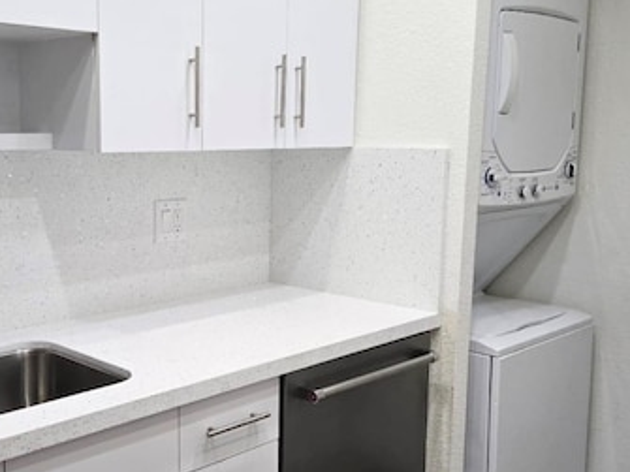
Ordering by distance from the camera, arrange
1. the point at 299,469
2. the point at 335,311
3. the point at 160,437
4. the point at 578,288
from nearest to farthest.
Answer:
the point at 160,437, the point at 299,469, the point at 335,311, the point at 578,288

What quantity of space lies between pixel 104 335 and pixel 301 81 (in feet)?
2.76

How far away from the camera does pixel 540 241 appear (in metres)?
2.90

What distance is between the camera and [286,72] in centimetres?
208

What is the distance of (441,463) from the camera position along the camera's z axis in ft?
7.45

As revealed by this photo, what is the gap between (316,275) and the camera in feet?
8.08

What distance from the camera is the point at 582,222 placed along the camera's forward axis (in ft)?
9.21

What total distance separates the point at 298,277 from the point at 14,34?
118 cm

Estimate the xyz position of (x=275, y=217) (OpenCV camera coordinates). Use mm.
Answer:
(-130, -60, 2560)

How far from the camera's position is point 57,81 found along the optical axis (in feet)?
5.74

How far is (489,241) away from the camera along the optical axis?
101 inches

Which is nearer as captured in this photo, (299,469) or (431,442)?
(299,469)

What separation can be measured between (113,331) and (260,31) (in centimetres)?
83

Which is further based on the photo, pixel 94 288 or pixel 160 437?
pixel 94 288

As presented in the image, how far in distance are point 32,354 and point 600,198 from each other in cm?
191

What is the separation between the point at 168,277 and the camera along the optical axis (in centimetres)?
227

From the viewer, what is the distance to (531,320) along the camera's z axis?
2.60 metres

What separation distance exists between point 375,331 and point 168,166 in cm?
75

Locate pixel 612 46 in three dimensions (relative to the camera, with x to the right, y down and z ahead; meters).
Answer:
(0.94, -0.61, 2.71)

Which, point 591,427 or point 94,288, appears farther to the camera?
point 591,427

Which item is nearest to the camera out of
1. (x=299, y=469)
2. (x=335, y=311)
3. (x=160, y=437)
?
(x=160, y=437)

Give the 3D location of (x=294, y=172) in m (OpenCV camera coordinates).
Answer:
(-0.07, -0.20, 2.50)

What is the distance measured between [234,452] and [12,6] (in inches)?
39.9
